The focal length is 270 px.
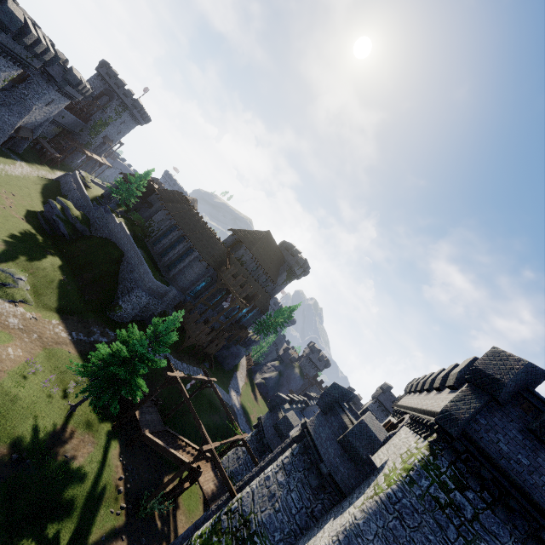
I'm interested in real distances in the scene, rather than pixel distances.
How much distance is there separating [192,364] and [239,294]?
1232cm

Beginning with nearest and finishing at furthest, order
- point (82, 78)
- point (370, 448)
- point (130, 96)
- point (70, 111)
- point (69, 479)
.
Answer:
1. point (370, 448)
2. point (69, 479)
3. point (82, 78)
4. point (70, 111)
5. point (130, 96)

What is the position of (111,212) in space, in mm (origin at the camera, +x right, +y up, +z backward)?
(-25514, 9542, -43312)

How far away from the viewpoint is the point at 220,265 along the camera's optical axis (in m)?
41.4

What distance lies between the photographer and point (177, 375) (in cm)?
2231

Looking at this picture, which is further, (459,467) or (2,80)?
(2,80)

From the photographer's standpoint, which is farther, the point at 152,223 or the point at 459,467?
the point at 152,223

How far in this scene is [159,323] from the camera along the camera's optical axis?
20.9 m

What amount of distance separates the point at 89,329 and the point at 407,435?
29889 millimetres

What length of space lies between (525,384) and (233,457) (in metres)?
27.1

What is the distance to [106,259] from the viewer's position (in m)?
36.4

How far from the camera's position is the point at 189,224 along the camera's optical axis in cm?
4322

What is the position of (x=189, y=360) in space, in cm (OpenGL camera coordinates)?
(-1177, -1249, -3862)

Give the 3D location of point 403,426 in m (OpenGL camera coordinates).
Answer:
(8.54, -10.04, -17.80)

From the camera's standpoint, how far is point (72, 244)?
122ft

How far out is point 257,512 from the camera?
15.4 m

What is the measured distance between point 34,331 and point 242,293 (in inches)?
845

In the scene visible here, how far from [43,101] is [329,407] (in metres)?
56.9

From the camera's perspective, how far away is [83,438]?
19.7 m

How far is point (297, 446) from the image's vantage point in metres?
17.1

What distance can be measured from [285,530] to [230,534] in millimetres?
3594

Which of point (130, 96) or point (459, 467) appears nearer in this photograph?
point (459, 467)

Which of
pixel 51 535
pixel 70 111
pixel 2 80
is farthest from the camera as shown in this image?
pixel 70 111
